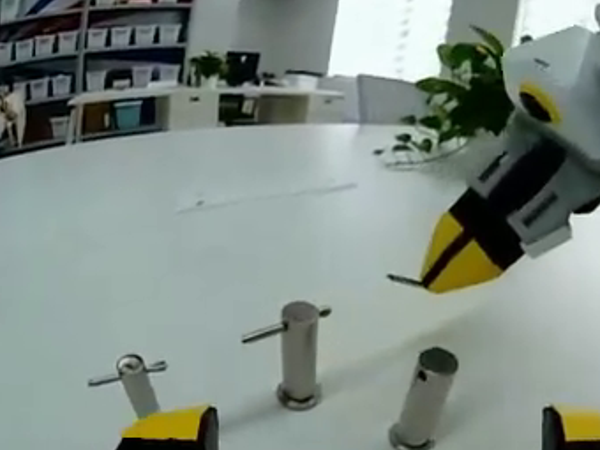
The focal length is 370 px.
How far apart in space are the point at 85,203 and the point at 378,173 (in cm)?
52.0

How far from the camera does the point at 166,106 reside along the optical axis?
8.930 ft

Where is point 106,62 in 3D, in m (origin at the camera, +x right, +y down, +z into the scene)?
(-2.609, -2.102, 4.103)

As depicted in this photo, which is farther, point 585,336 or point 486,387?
point 585,336

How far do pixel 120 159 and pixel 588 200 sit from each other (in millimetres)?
767

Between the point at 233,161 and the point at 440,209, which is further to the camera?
the point at 233,161

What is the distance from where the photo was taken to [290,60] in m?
4.90

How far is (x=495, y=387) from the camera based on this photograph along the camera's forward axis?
0.21 m

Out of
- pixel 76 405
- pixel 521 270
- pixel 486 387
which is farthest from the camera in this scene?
pixel 521 270

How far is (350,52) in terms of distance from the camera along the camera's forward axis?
3864 millimetres

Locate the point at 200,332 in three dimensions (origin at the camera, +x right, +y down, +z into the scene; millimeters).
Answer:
(-75, 77, 260)

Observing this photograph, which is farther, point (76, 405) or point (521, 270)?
point (521, 270)

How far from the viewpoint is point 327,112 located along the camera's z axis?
3284 mm

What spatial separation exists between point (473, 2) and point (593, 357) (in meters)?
3.02

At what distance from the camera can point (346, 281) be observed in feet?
1.10

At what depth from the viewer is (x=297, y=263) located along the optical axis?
0.36 m

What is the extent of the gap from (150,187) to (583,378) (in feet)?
1.93

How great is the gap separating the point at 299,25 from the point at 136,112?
7.930 feet

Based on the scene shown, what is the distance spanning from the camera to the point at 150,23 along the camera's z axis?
424.7cm

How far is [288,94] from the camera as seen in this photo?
323.4 centimetres

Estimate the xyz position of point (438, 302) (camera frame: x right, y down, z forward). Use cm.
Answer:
(12.2, 6.9, 31.0)

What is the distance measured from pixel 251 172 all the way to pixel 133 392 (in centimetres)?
53.1

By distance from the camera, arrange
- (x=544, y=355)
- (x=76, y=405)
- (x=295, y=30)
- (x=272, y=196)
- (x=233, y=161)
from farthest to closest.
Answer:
(x=295, y=30), (x=233, y=161), (x=272, y=196), (x=544, y=355), (x=76, y=405)
